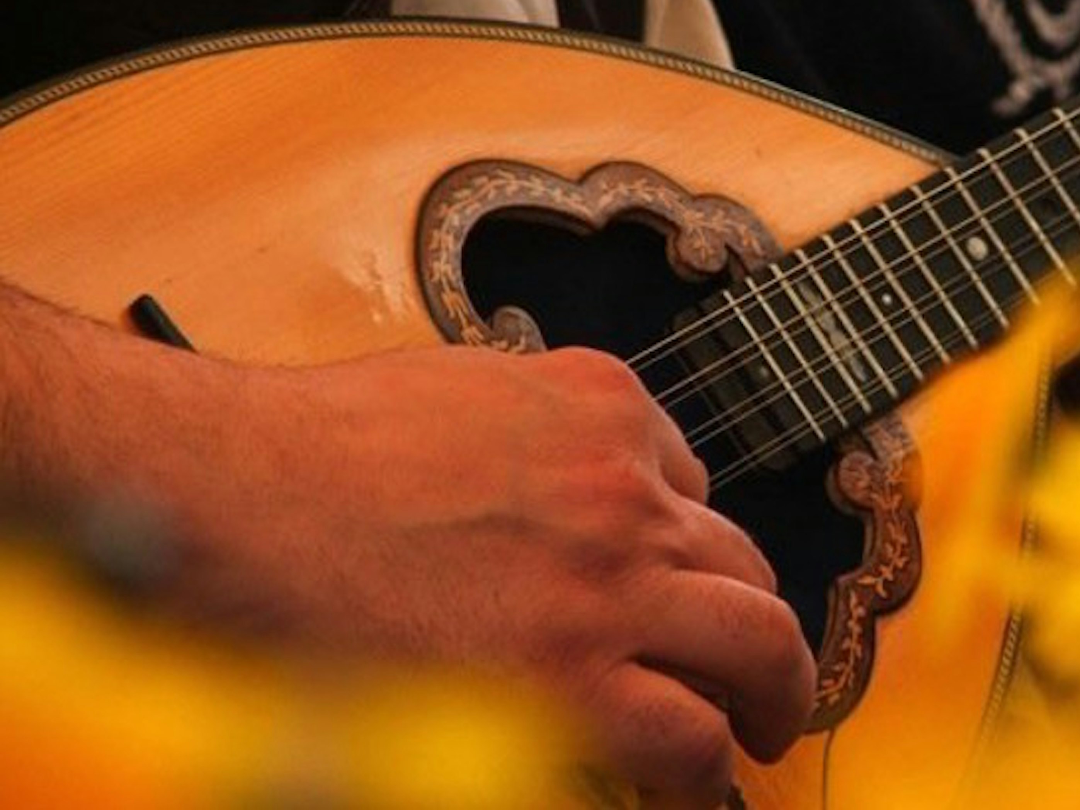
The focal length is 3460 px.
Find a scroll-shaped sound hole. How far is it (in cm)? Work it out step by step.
Location: (635, 303)
Endpoints: (475, 160), (898, 606)
Apparent span = √((898 − 475)² + (606 − 160)²) = 615 px
Physical span ≈ 13.4 cm
Distance = focal length × physical span ÷ apparent span = 3460 × 13.4 ÷ 615 = 75.4 cm
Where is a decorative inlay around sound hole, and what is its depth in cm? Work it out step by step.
Location: (690, 259)
Endpoints: (490, 160), (909, 592)
Apparent span = √((909 − 490)² + (592 − 160)²) = 602 px
Physical span ≈ 13.1 cm
Distance = focal length × physical span ÷ apparent span = 3460 × 13.1 ÷ 602 = 75.3 cm
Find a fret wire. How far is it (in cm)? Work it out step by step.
Location: (847, 325)
Endpoints: (801, 250), (892, 397)
Apparent span = √((892 − 801)² + (397 − 250)²) = 173 px
Physical span ≈ 3.9 cm
Distance = focal length × physical span ÷ apparent span = 3460 × 3.9 ÷ 173 = 78.0 cm
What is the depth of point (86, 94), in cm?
72.0
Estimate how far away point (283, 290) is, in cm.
71.3
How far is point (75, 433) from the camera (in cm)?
61.3
